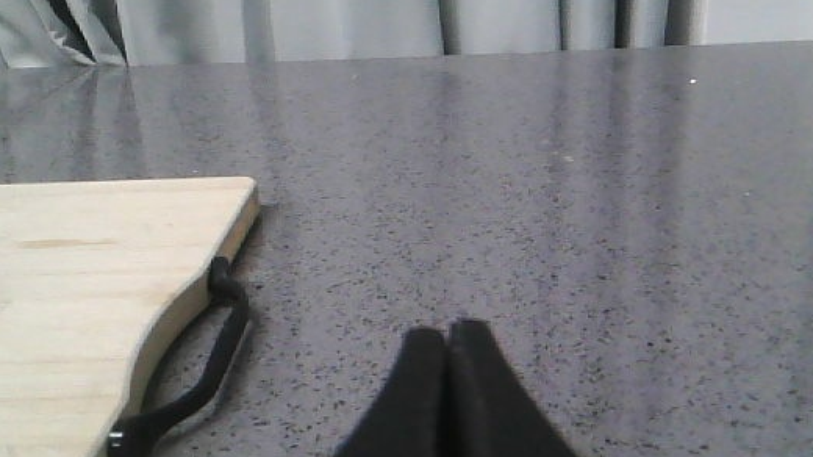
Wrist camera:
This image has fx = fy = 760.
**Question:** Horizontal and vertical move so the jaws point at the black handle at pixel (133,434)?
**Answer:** left: 9.5cm, down: 8.3cm

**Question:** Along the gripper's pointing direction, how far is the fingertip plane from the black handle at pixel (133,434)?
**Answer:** 9.0cm

